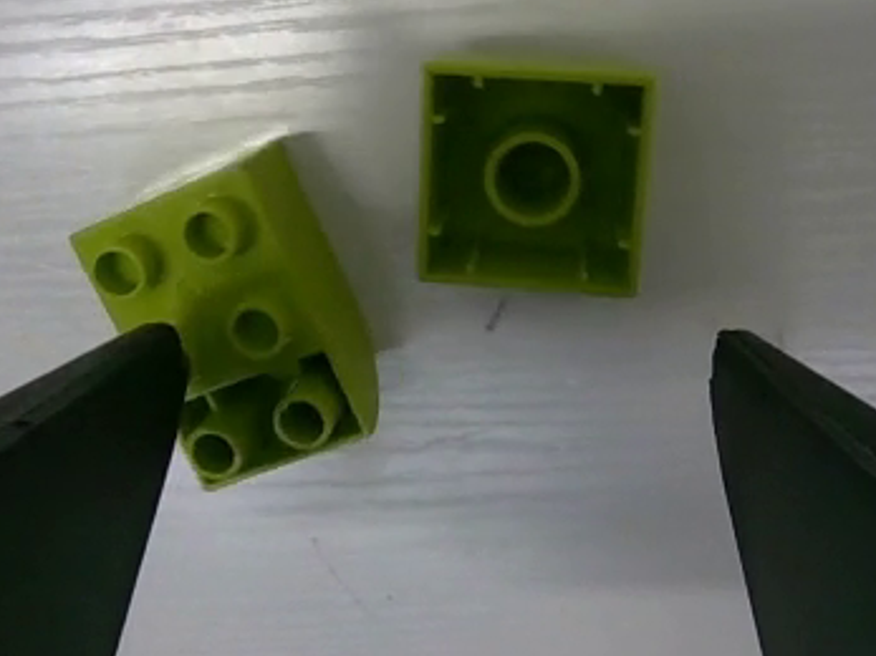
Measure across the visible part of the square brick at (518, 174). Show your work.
Actual span ~ 3.2 cm
Edges: (423, 168), (644, 184)
Span in pixels = sqrt((644 - 423)**2 + (184 - 168)**2) = 222 px
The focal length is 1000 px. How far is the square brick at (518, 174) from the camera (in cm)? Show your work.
Depth = focal length * actual span / span in pixels = 1000 * 3.2 / 222 = 14.4 cm
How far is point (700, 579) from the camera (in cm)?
17.6
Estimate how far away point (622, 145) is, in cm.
14.4
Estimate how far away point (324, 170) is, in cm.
16.3
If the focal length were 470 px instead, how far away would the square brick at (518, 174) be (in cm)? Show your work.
Depth = focal length * actual span / span in pixels = 470 * 3.2 / 222 = 6.8 cm
